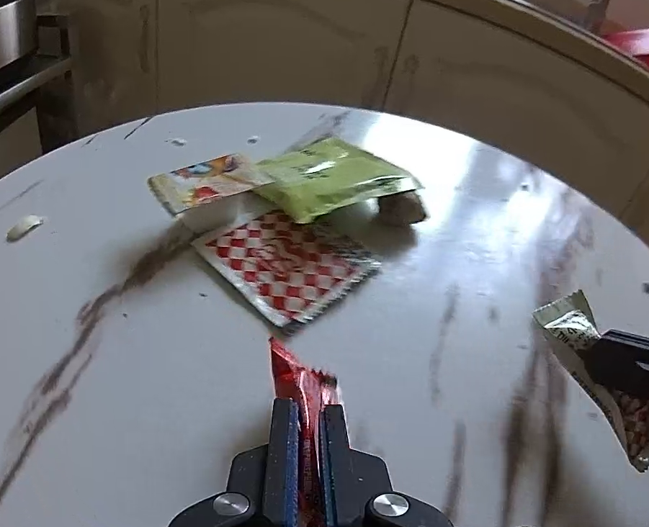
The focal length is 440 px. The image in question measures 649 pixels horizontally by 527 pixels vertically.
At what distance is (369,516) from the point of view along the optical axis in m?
0.076

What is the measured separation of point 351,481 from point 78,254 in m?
0.209

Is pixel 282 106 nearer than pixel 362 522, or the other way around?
pixel 362 522

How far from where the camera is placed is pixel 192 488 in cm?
16.0

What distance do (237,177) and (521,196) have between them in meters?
0.231

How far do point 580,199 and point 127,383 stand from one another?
1.282 ft

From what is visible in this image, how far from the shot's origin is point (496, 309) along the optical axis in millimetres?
262

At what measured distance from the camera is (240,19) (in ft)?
2.360

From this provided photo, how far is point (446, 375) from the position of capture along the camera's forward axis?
0.221 meters

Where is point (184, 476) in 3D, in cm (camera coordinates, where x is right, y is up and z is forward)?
(-5.4, -8.1, 16.3)

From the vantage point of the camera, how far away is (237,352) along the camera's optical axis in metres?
0.210

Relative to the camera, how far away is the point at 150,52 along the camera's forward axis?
80.8 centimetres

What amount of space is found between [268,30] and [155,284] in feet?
2.074

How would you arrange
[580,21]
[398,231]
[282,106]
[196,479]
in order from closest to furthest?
[196,479]
[398,231]
[282,106]
[580,21]

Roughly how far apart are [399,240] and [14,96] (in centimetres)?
76.0

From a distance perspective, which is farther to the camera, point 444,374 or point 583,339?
point 444,374

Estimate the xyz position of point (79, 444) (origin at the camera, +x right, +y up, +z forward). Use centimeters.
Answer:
(-9.9, -7.2, 16.2)

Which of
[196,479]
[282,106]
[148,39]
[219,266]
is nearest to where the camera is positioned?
[196,479]

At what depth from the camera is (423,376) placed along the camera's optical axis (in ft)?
0.717

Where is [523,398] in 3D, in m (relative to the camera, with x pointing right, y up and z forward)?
(0.102, -0.066, 0.219)

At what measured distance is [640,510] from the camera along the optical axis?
17.8cm

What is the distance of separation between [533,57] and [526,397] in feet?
1.879

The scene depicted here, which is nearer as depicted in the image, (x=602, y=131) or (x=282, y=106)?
(x=282, y=106)
